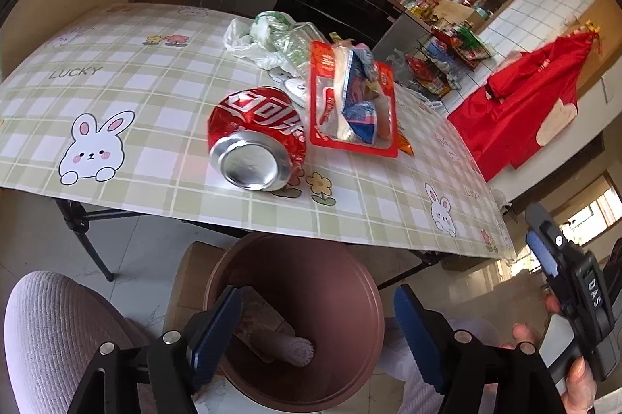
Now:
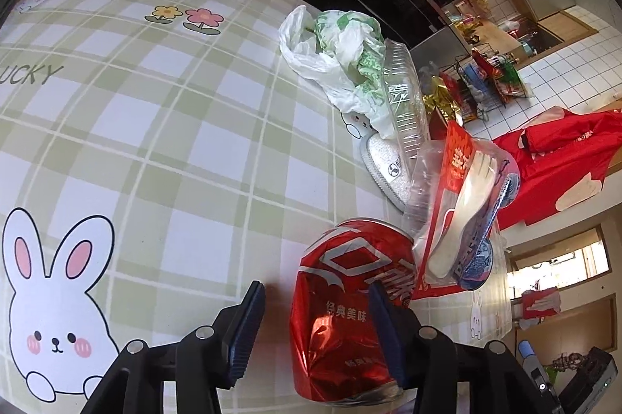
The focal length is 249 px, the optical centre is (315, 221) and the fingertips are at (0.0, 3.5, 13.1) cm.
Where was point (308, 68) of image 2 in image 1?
[239, 50]
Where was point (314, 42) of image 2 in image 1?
[247, 39]
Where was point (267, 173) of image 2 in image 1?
[213, 95]
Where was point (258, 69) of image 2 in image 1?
[211, 58]
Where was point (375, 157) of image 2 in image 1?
[288, 86]
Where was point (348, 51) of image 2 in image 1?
[262, 34]
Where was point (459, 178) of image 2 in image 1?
[332, 70]
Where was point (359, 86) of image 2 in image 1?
[274, 52]
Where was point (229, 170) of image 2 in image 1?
[192, 95]
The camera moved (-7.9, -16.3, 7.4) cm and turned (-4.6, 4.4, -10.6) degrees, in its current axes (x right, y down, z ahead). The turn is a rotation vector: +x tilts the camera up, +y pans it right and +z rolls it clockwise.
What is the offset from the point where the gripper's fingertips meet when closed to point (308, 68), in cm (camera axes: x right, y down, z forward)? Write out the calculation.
Same point in image 1: (239, 50)
Lens distortion: too large to triangulate
Depth ≈ 20.4 cm
Right of the camera ≈ -0.7 cm
Down from the camera ≈ -14.5 cm
From the fingertips = (right, down, depth) - fingertips = (-0.7, -14.5, 20.4) - (0.0, 3.5, 13.1) = (-0.7, -18.0, 7.3) cm
Is that point where the fingertips would close? no
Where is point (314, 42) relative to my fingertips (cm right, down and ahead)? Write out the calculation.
Same point in image 1: (247, 39)
Lens distortion: too large to triangulate
Depth ≈ 22.1 cm
Right of the camera ≈ -0.2 cm
Down from the camera ≈ -19.6 cm
From the fingertips = (right, down, depth) - fingertips = (-0.2, -19.6, 22.1) - (0.0, 3.5, 13.1) = (-0.2, -23.1, 9.0) cm
Is that point where the fingertips would close? no
